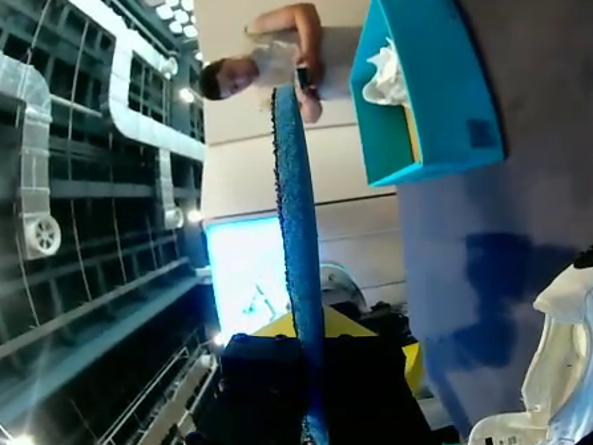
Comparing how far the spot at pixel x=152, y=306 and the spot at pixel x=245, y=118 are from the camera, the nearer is the spot at pixel x=245, y=118.
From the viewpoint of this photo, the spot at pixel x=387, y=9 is 0.31 metres away.
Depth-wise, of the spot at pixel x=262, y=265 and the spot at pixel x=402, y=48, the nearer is the spot at pixel x=402, y=48.
